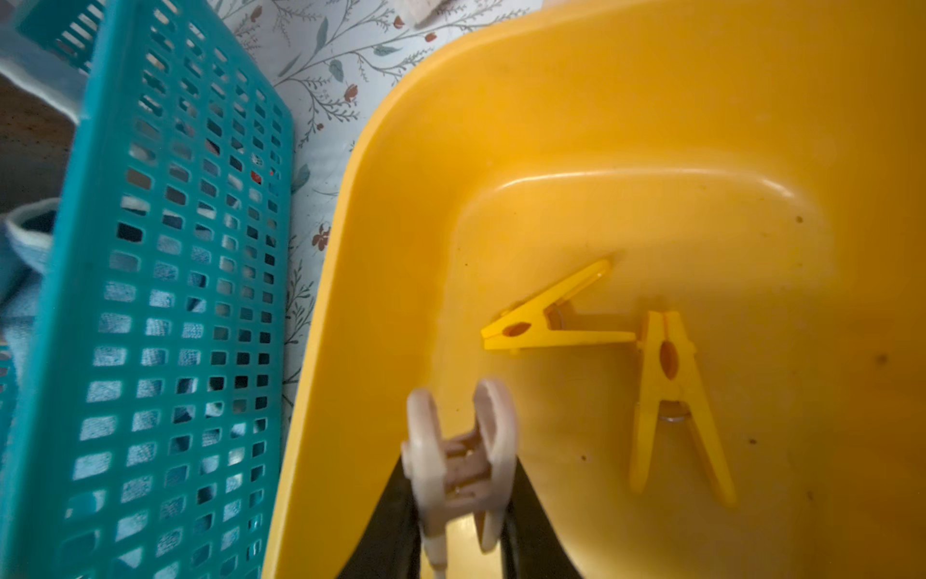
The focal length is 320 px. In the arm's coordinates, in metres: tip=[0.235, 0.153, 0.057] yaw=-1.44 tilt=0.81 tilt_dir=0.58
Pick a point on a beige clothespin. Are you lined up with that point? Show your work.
Beige clothespin: pixel (459, 452)
Spot straight below the gripper: (508, 438)
Offset right in the image ≈ 0.008 m (as if seen from straight overhead; perspective puts the point's pixel left of the landing spot)
Offset up in the image ≈ 0.009 m (as if seen from straight overhead; perspective puts the point's pixel below the landing spot)
Image right, in the arm's axes = (cos(yaw), sin(yaw)) = (cos(-1.44), sin(-1.44)) = (0.130, -0.991)
Image up, in the arm's axes = (-sin(yaw), cos(yaw)) = (0.991, 0.130)
Move = offset right · image right + offset up · image up = 0.008 · (0.130, -0.991) + 0.009 · (0.991, 0.130) = (0.010, -0.007) m
Target = tip + move = (0.235, 0.153) + (0.010, -0.007) = (0.245, 0.146) m
Length of the move = √(0.010² + (-0.007)²) = 0.012 m
Lined up (within 0.02 m)? 0.012 < 0.02, so yes
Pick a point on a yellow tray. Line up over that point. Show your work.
Yellow tray: pixel (401, 252)
Spot straight below the gripper: (508, 438)
Offset right in the image ≈ -0.031 m
Offset up in the image ≈ 0.070 m
Image right, in the arm's axes = (cos(yaw), sin(yaw)) = (cos(-1.44), sin(-1.44)) = (0.130, -0.991)
Image up, in the arm's axes = (-sin(yaw), cos(yaw)) = (0.991, 0.130)
Move = offset right · image right + offset up · image up = -0.031 · (0.130, -0.991) + 0.070 · (0.991, 0.130) = (0.065, 0.040) m
Target = tip + move = (0.235, 0.153) + (0.065, 0.040) = (0.300, 0.193) m
Length of the move = √(0.065² + 0.040²) = 0.076 m
Already lined up (within 0.02 m)? 0.076 ≥ 0.02, so no
